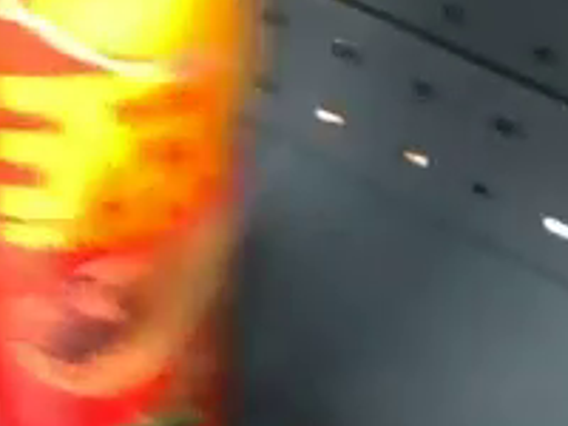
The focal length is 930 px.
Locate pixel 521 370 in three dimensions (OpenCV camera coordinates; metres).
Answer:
(0.063, 0.043, 0.250)

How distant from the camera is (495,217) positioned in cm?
26.9

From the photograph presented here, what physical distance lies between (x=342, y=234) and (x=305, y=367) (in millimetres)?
47

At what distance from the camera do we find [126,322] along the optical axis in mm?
160

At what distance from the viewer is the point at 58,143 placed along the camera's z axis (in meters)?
0.128

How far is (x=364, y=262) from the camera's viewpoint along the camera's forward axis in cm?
27.0

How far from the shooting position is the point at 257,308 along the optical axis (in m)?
0.257

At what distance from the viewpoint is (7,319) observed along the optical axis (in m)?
0.155

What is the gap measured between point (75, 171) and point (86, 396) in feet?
0.185

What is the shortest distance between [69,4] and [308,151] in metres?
0.183

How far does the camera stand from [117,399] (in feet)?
0.573

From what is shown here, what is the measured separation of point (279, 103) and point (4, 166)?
0.165 m

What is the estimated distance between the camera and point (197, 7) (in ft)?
0.406

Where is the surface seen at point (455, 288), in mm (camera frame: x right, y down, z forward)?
(48, 22, 265)

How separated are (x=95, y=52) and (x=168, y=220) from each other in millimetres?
37

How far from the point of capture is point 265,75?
28.4cm

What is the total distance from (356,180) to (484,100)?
0.169 ft

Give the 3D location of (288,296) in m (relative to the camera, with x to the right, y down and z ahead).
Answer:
(0.001, 0.024, 0.261)
